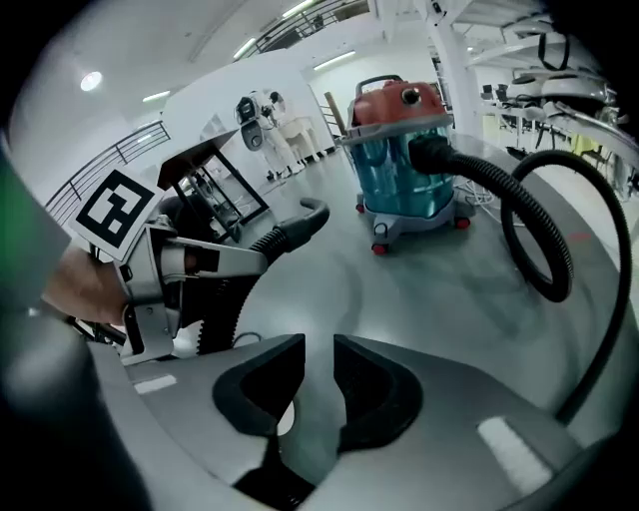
What depth does the camera see the spot at x=372, y=169 at? Tell me briefly.
The spot at x=372, y=169 is at a depth of 36.7 centimeters.
Tell me the distance from the camera to the spot at x=319, y=124. Answer in a sentence.
The camera is separated from the spot at x=319, y=124 by 208.9 centimeters.
Guess how far the spot at x=341, y=132 is from the lens. Tell me briefly.
The spot at x=341, y=132 is at a depth of 316.8 centimeters.
Distance from camera to the spot at x=375, y=292: does it exceed 100 centimeters?
no
Can you tell how far the spot at x=319, y=183 is from the camera? Answer in a sentence.
The spot at x=319, y=183 appears at a camera distance of 132.9 centimeters.
Is the spot at x=343, y=180 nearer to the camera than the spot at x=437, y=181, or the other way round? Answer in a sentence.
Of the spot at x=437, y=181 and the spot at x=343, y=180, the lower depth value goes to the spot at x=437, y=181.
